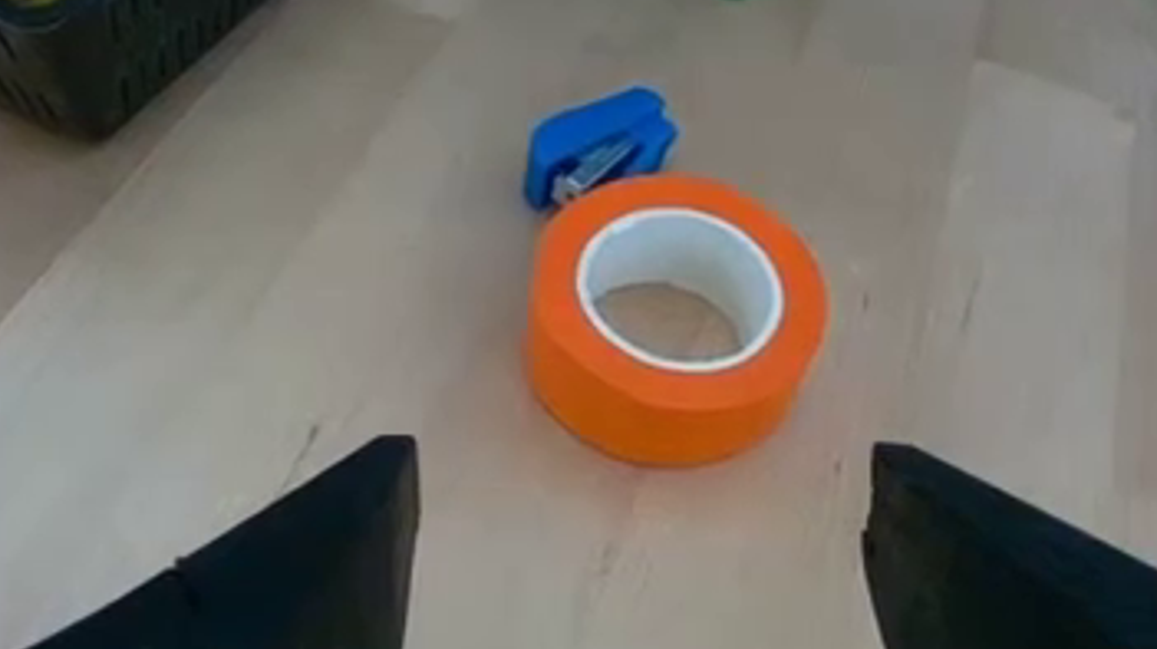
Input: In this image, is the orange tape roll narrower than 9 centimeters?
Output: yes
